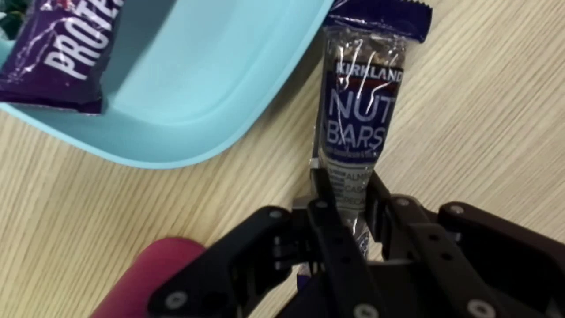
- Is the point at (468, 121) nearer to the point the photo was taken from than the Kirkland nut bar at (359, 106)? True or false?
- false
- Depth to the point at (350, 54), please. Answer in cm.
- 13cm
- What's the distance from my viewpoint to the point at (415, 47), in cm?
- 18cm
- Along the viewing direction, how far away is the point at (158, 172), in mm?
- 204mm
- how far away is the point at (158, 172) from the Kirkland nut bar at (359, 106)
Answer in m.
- 0.13m
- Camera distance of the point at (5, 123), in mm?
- 189mm
